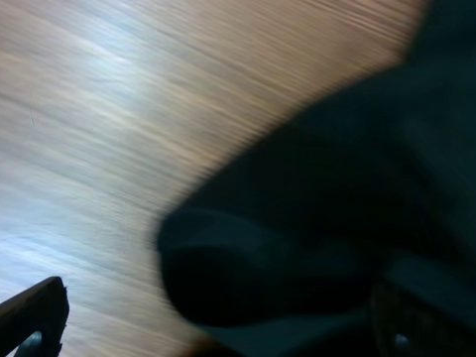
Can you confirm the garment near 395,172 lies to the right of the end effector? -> Yes.
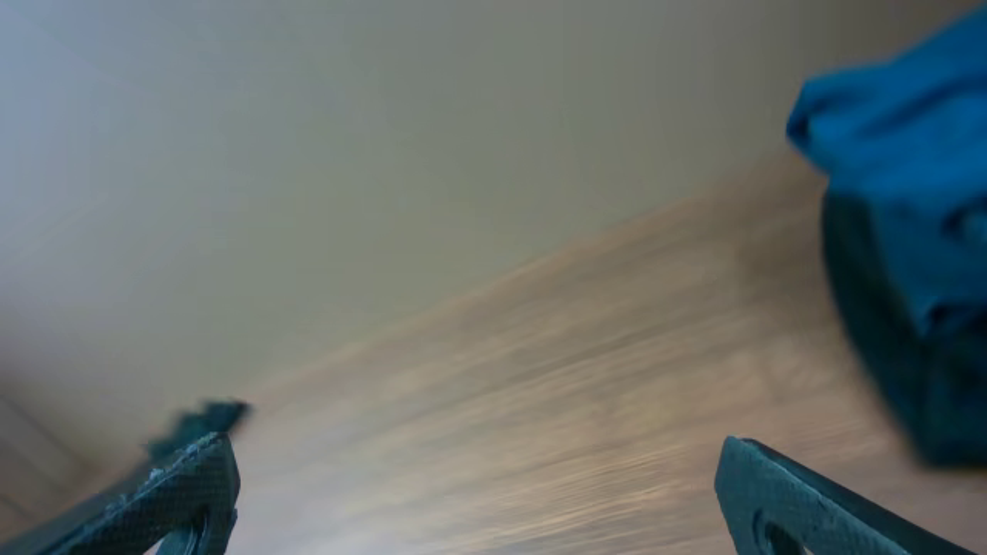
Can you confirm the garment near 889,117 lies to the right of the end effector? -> Yes.
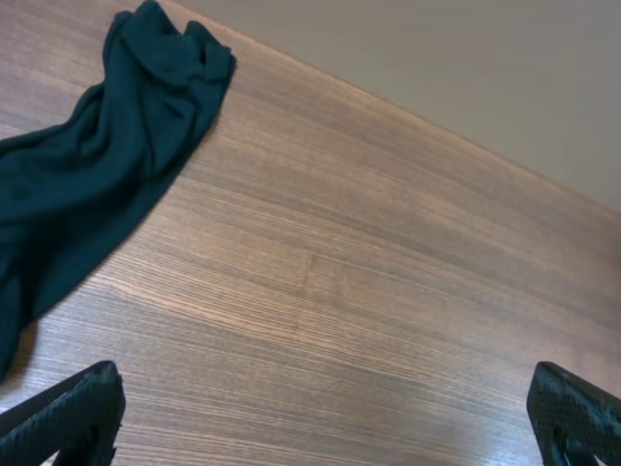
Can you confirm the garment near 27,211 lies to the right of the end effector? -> No.
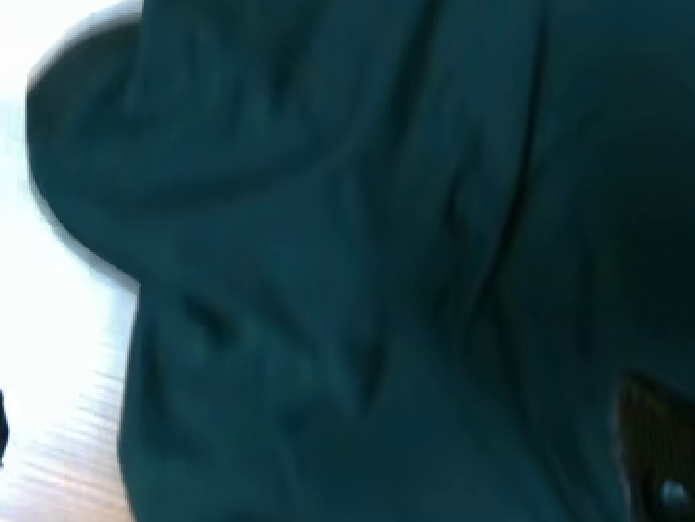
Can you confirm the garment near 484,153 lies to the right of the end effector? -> Yes.
